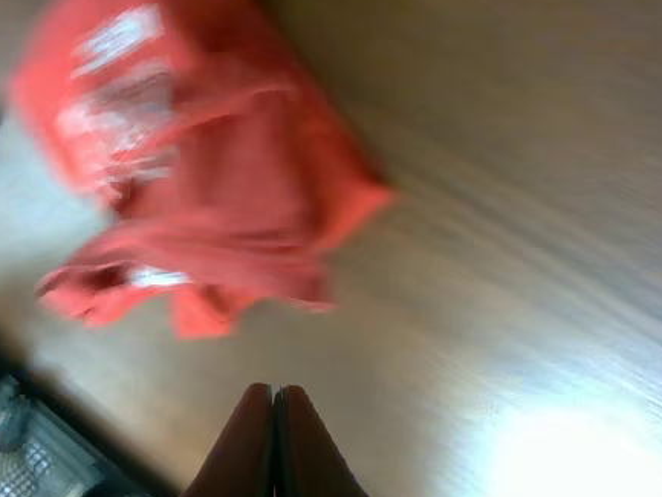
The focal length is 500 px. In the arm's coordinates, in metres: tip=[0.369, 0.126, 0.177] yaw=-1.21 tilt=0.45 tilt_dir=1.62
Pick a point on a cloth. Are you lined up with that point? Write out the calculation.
Cloth: at (184, 123)
Spot straight below the gripper: (427, 198)
Offset right in the image ≈ -0.101 m
Offset up in the image ≈ 0.040 m
Image right, in the arm's axes = (cos(yaw), sin(yaw)) = (cos(-1.21), sin(-1.21)) = (0.353, -0.936)
Image up, in the arm's axes = (-sin(yaw), cos(yaw)) = (0.936, 0.353)
Move = offset right × image right + offset up × image up = -0.101 × (0.353, -0.936) + 0.040 × (0.936, 0.353) = (0.002, 0.109) m
Target = tip + move = (0.369, 0.126) + (0.002, 0.109) = (0.371, 0.235) m
Distance to move = √(0.002² + 0.109²) = 0.109 m
Lined up (within 0.02 m)? 0.109 ≥ 0.02, so no
